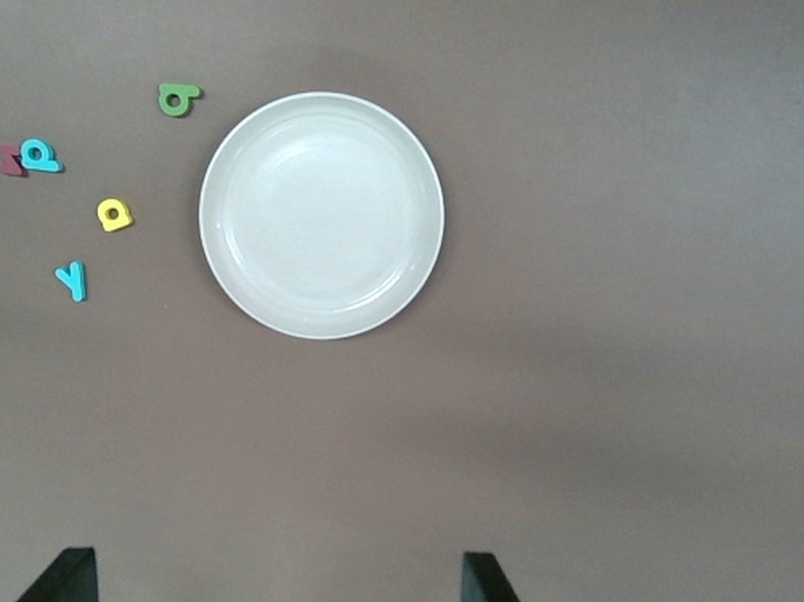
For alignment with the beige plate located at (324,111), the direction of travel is right.
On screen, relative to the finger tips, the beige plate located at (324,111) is higher.
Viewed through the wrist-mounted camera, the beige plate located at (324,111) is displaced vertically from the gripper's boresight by 20 cm up.
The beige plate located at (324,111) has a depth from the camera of 49 cm.
